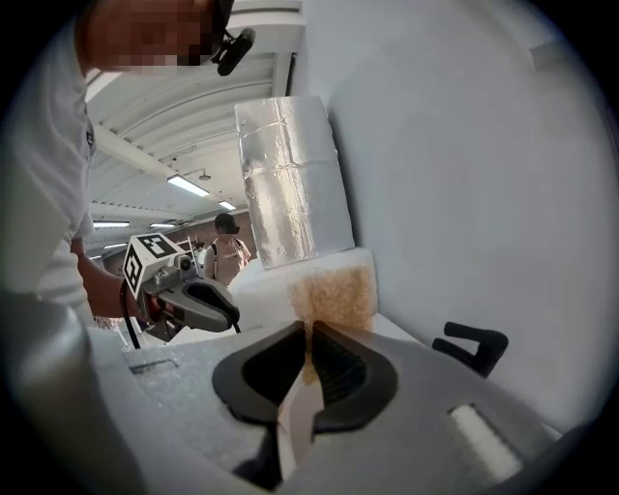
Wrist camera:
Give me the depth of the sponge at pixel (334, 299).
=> about 0.097 metres
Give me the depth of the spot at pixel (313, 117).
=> about 0.478 metres
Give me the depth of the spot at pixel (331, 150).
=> about 0.506 metres
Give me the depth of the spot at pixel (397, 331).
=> about 0.380 metres
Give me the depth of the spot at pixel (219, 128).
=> about 1.452 metres
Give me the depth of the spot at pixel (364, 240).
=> about 0.547 metres
